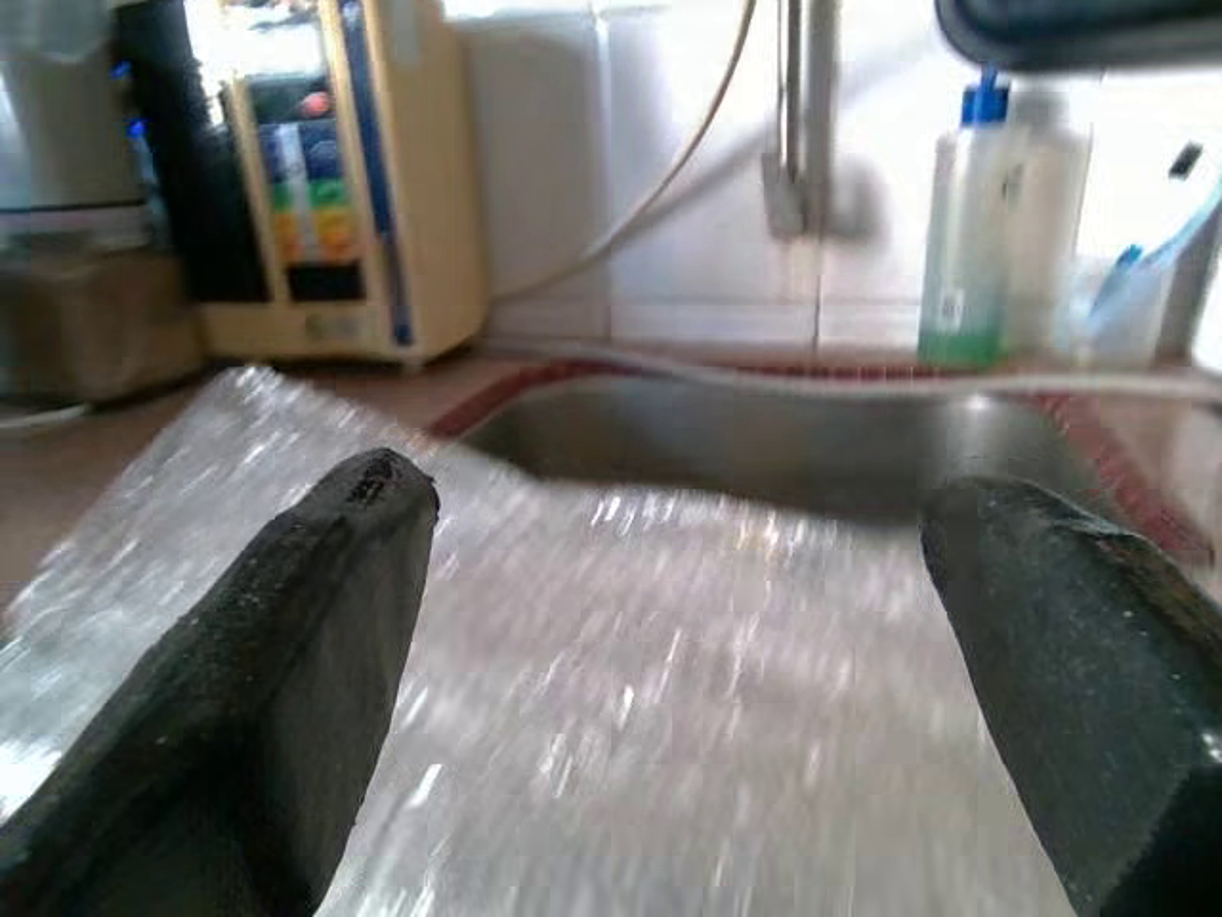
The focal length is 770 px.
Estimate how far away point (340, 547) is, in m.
0.073
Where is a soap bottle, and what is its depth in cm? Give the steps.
Position in the image: (978, 176)
Edges: (957, 365), (989, 69)
Apparent span = √((989 - 957)² + (365 - 69)²) = 298 px
True span ≈ 20.8 cm
Depth = focal length × true span / apparent span = 770 × 20.8 / 298 = 53.7 cm
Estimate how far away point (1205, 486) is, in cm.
38.0
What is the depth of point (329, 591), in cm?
6.8
